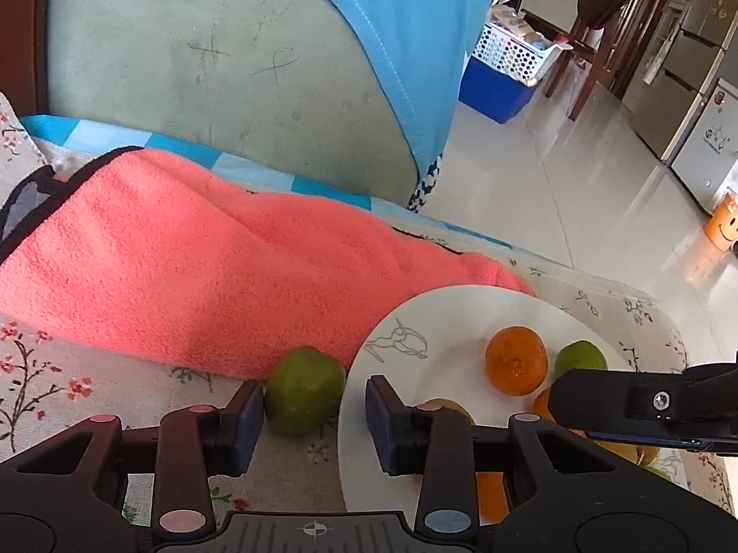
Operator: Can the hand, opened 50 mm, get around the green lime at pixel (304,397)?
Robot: Yes.
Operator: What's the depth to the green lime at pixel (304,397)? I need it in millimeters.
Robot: About 161 mm.
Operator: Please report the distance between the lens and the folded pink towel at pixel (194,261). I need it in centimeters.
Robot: About 18.9 cm.
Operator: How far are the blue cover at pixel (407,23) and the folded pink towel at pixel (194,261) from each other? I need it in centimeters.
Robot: About 18.7 cm.
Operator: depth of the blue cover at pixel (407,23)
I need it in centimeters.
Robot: About 23.8 cm.
